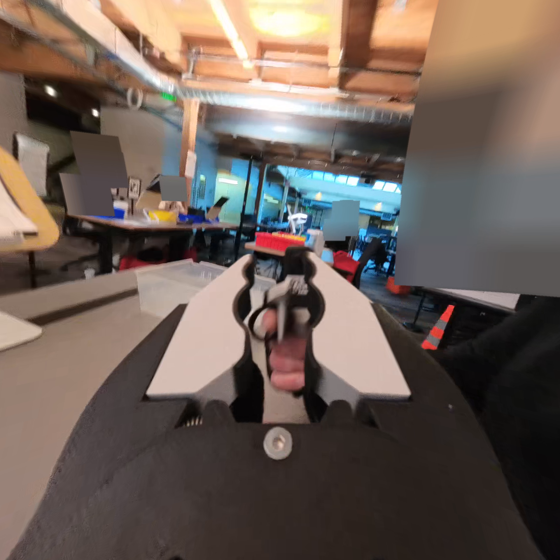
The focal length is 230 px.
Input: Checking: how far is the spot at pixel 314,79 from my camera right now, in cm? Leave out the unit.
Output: 372.2
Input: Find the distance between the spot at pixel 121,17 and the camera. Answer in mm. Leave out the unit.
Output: 3309
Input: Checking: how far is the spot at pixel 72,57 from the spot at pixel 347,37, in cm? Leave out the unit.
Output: 424.8
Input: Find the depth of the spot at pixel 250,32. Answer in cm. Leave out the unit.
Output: 316.6
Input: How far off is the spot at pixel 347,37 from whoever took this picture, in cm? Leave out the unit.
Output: 305.8
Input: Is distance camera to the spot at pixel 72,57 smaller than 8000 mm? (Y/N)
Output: Y
